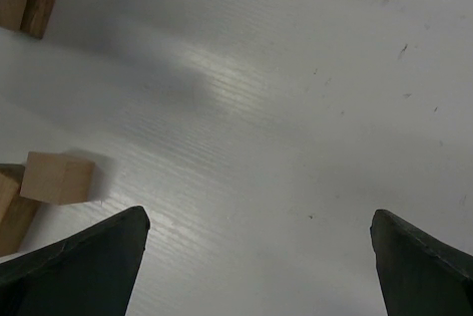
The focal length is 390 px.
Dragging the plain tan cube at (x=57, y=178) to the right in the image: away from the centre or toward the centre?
Toward the centre
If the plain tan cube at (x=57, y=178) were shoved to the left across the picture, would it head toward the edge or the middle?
The edge
